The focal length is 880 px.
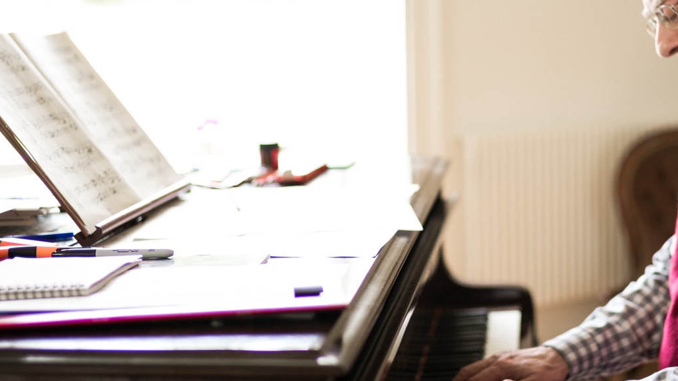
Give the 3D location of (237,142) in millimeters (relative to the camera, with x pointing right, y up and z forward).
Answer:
(-371, 177, 3284)

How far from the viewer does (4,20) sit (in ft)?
9.80

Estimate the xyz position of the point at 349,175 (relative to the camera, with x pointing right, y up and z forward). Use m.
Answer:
(0.02, 0.03, 1.82)

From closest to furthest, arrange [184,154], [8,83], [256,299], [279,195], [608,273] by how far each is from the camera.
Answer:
[256,299] → [8,83] → [279,195] → [184,154] → [608,273]

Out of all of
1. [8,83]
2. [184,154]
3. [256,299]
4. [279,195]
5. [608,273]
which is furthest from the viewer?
[608,273]

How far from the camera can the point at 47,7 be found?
3.03 metres

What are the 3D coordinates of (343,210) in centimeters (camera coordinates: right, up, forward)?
(1, -3, 135)

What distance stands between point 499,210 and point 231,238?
2347mm

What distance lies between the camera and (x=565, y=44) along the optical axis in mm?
3593

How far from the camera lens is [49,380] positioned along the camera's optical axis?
0.82m

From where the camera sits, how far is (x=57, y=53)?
1.42m

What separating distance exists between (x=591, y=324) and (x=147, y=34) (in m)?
2.12

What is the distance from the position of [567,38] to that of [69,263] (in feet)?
9.67

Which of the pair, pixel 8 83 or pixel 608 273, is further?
pixel 608 273

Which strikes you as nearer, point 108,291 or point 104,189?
point 108,291

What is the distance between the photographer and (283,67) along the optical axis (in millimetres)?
3331

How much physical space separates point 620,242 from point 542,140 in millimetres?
652

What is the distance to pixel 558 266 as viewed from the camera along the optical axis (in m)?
3.57

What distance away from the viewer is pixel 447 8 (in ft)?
11.0

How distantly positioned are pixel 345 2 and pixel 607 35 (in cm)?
118

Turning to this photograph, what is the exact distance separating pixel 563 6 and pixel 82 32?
6.19ft

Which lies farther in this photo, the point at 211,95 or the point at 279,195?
the point at 211,95

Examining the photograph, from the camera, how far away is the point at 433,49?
329 cm
